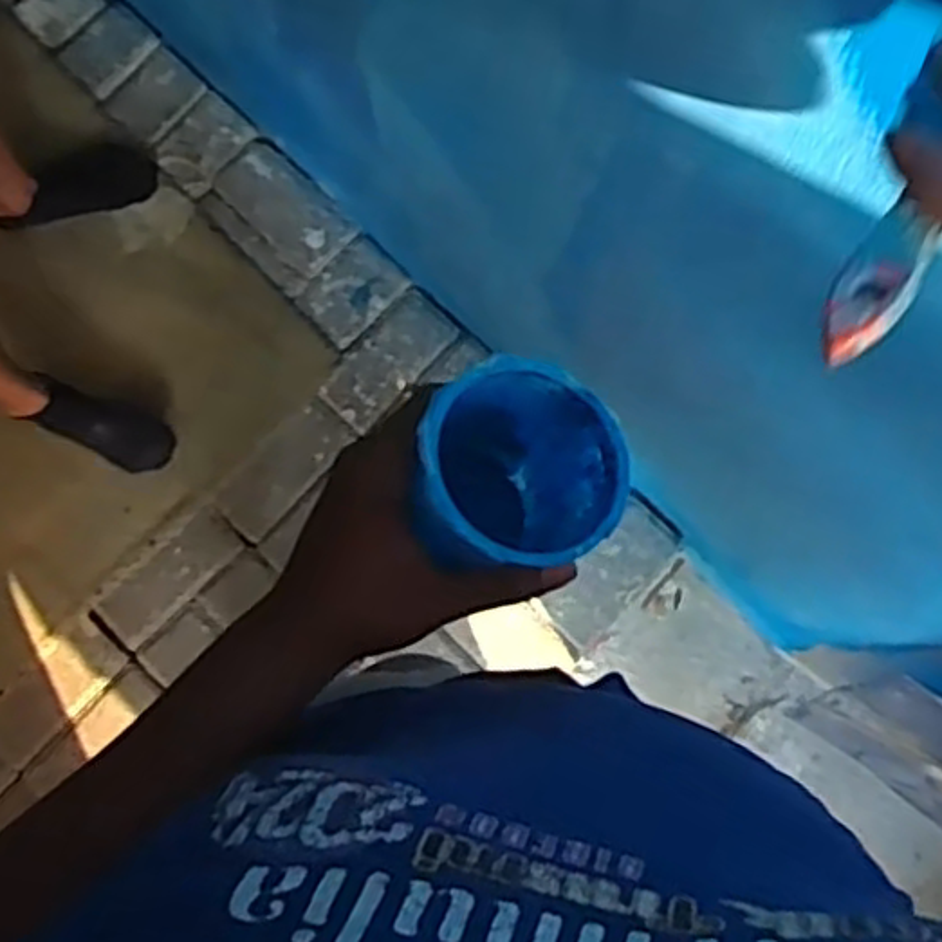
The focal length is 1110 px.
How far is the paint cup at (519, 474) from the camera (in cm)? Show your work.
Edges: (410, 481), (630, 481)
Actual size ~ 10.2 cm
Size in the image = 630 - 410 = 220 px
Depth = focal length * actual size / size in the image = 1110 * 10.2 / 220 = 51.5 cm
